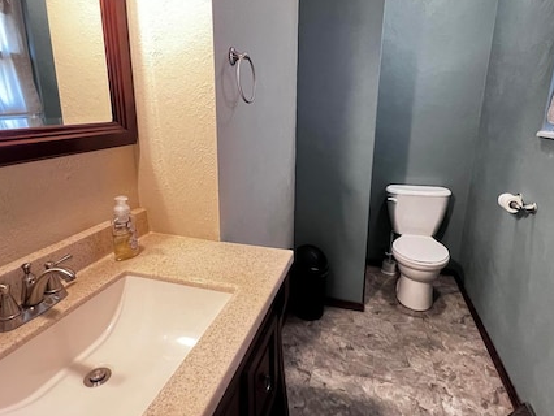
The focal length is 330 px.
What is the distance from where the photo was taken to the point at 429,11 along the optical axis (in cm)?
227

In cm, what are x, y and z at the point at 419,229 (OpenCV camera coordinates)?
(106, 15, 251)

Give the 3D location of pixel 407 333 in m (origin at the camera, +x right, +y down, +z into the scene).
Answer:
(0.80, 0.77, 2.10)

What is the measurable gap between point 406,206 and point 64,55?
2.28 m

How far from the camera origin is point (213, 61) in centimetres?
92

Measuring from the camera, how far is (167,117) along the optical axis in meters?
1.00

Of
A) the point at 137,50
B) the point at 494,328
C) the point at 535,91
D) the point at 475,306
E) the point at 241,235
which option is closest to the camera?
the point at 137,50

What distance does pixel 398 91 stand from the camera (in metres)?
2.49

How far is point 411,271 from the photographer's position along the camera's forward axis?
7.15 feet

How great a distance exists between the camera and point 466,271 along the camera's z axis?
8.15 ft

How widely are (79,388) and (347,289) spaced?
6.05ft

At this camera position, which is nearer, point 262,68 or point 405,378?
point 262,68

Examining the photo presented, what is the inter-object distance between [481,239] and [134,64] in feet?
7.23

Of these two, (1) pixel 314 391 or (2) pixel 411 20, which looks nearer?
(1) pixel 314 391

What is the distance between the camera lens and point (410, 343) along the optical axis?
2.01 m

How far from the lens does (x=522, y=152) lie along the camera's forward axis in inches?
64.9

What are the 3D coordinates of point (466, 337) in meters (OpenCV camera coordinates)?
(1.14, 0.77, 2.07)

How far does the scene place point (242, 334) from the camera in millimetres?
668

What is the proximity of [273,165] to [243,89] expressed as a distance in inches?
19.4

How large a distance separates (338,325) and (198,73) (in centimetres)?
179

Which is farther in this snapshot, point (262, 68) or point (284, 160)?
point (284, 160)

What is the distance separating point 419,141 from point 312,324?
1582 millimetres

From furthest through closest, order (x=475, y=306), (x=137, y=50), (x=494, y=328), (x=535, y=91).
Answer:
(x=475, y=306) → (x=494, y=328) → (x=535, y=91) → (x=137, y=50)
